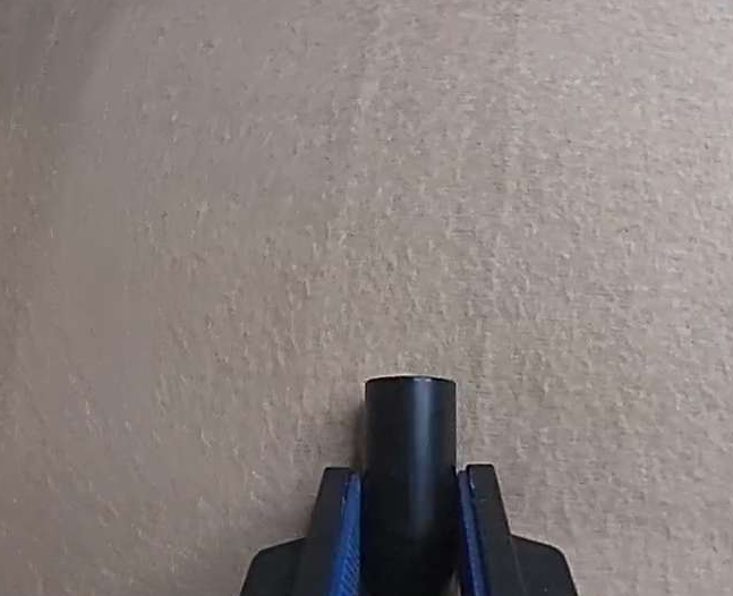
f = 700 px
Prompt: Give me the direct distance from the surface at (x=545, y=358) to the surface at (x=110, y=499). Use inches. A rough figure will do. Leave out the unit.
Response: 4

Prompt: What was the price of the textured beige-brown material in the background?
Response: Cannot be determined from the photo

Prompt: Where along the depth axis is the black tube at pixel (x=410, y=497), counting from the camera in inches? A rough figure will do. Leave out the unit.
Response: 4

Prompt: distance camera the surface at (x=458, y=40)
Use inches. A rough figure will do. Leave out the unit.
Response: 6

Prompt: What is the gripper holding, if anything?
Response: A black cylindrical object

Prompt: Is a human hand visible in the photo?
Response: No, there is no human hand visible in the photo.

